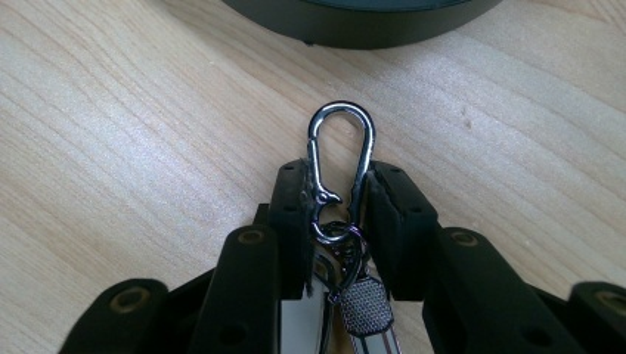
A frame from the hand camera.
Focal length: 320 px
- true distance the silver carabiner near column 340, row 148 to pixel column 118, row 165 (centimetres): 8
